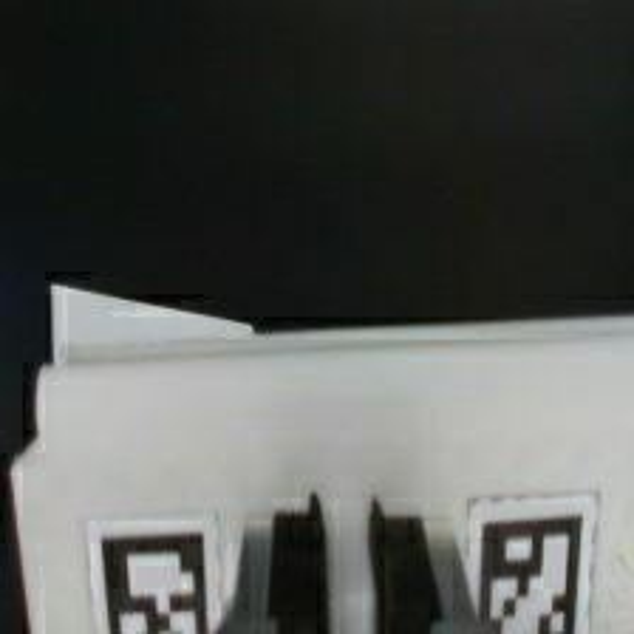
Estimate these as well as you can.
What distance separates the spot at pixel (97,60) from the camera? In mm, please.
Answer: 216mm.
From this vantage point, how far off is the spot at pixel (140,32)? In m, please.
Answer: 0.205m or so.
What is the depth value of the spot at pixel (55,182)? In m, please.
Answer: Maybe 0.232m.
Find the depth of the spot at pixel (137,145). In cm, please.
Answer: Maybe 21.0cm.
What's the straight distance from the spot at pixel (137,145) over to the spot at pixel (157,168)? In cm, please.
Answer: Close to 1.3cm.
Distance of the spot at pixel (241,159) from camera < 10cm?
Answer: No
